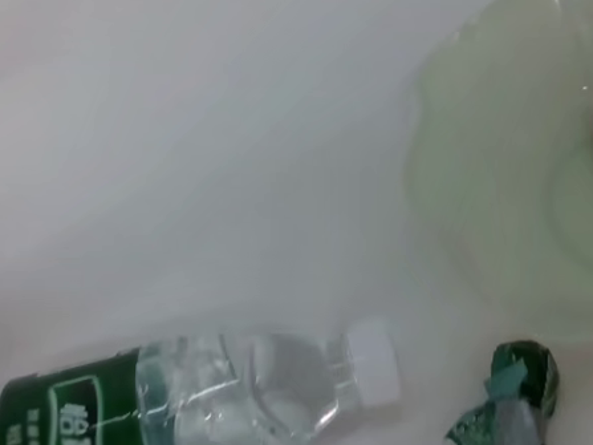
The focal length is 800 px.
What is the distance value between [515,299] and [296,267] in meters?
0.10

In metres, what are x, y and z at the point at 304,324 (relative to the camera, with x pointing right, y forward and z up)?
(0.004, 0.362, -0.046)

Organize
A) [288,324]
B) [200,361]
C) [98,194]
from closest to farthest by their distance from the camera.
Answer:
[200,361] → [288,324] → [98,194]

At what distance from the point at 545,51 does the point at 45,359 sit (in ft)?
0.91

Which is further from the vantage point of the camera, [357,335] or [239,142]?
[239,142]

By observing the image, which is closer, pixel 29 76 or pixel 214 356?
pixel 214 356

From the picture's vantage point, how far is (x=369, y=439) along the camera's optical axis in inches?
12.85

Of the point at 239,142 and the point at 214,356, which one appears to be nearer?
the point at 214,356

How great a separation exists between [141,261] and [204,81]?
4.82 inches

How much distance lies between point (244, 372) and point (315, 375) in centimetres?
2.6

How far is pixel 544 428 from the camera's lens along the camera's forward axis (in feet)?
0.95

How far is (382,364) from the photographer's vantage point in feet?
0.98

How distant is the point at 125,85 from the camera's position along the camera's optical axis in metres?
0.48

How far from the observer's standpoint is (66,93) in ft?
1.58

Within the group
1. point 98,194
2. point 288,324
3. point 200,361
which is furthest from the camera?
point 98,194

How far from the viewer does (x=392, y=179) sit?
40.0 centimetres

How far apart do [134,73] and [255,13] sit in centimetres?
8.1

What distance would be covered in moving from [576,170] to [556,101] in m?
0.04

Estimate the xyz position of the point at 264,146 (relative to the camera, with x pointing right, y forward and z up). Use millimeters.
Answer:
(-17, 429, 40)

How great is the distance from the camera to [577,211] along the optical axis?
0.37 metres

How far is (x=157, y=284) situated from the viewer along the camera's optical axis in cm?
39.0

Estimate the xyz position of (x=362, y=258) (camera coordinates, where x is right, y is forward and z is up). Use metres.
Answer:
(0.031, 0.377, -0.017)

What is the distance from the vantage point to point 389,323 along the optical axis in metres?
0.35
